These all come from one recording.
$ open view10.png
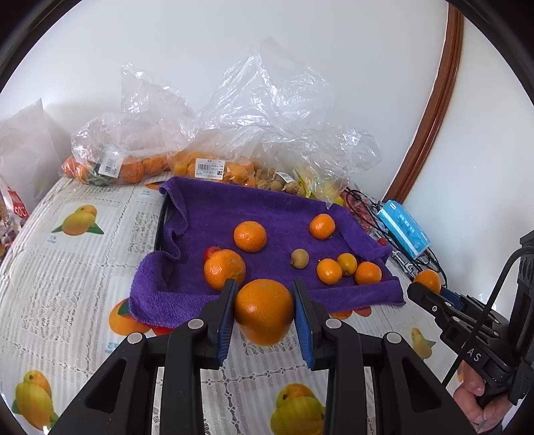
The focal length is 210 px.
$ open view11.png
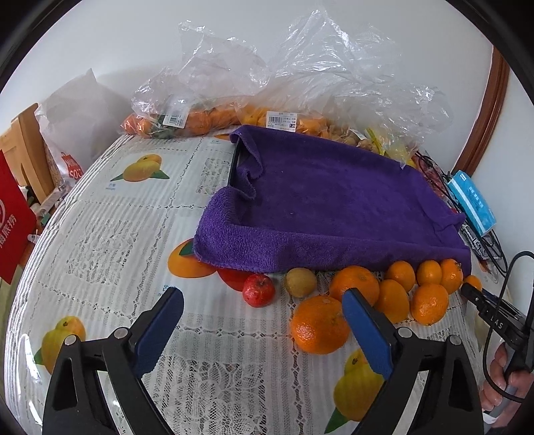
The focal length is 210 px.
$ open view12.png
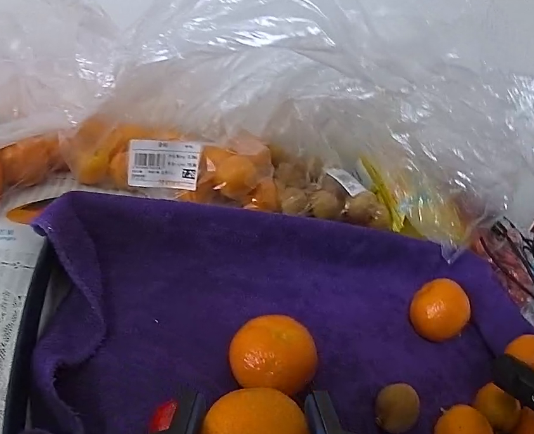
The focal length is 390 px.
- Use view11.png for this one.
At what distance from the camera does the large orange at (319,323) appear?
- About 0.115 m.
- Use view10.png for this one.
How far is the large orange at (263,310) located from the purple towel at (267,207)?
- It comes to 0.274 m.
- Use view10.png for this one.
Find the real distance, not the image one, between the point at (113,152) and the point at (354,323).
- Just about 0.420 m.
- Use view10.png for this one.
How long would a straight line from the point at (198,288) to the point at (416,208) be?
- approx 0.740 m
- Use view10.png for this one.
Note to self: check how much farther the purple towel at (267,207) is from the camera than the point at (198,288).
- by 0.158 m
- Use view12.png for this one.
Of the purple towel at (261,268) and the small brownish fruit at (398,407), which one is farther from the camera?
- The purple towel is further.
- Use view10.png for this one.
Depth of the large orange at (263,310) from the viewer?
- Depth: 0.094 m.
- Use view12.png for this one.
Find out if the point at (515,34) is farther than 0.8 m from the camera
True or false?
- false
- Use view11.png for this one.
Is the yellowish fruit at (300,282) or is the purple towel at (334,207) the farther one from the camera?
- The purple towel.
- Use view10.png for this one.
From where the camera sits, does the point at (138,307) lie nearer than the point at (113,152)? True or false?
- true
